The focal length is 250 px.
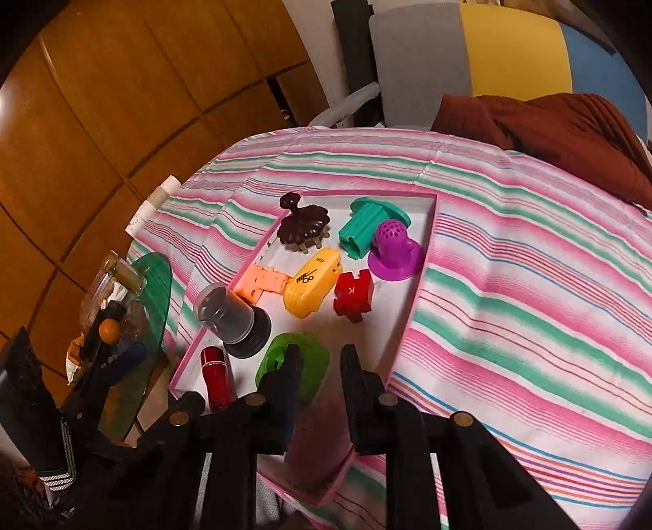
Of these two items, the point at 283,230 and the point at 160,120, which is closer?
the point at 283,230

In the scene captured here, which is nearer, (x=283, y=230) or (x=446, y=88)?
(x=283, y=230)

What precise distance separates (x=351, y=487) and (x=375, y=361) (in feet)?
0.348

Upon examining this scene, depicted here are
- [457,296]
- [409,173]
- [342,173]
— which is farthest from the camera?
[342,173]

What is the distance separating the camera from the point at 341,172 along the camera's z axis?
378 mm

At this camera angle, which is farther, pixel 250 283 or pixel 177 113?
pixel 177 113

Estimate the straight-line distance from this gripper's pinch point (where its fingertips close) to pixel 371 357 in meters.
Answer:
0.079

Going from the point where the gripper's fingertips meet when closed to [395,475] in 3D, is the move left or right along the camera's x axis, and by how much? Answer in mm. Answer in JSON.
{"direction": "right", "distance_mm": 18}

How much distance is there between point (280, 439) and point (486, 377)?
0.541ft

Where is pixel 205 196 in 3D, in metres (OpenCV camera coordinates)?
(-0.285, -0.218, 0.546)

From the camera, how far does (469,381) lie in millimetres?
158

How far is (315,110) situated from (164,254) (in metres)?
1.197

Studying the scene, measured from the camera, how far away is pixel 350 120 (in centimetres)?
104.7

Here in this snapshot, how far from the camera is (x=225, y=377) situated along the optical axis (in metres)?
0.212

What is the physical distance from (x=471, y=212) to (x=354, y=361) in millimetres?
240

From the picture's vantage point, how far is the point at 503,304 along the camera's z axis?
17.7cm

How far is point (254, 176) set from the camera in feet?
1.572

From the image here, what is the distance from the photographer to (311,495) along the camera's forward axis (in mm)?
131

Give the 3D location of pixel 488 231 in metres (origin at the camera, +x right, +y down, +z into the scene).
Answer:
(0.185, -0.059, 0.227)

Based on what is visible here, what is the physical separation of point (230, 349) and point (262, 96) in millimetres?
1172

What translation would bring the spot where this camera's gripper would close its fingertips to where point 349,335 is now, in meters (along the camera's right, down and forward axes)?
(0.024, 0.007, 0.083)

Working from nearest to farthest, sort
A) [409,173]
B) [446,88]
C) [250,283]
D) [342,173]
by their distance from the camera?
1. [250,283]
2. [409,173]
3. [342,173]
4. [446,88]

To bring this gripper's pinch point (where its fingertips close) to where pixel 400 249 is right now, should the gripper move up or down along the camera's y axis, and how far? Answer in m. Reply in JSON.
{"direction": "up", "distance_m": 0.068}

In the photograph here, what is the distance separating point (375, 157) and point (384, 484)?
0.433 m

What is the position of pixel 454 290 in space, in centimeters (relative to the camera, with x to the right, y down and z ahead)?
(12.1, 0.5, 20.3)

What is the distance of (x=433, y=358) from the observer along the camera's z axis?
18.0 centimetres

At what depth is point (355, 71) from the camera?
2.653 ft
